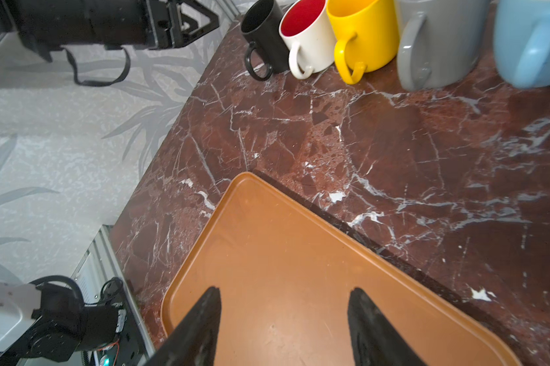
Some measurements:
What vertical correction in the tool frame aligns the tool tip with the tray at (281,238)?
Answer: down 0.131 metres
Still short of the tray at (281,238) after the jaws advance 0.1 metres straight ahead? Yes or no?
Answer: yes
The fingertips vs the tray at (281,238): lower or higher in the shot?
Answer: lower
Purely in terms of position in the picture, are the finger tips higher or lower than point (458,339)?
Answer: higher
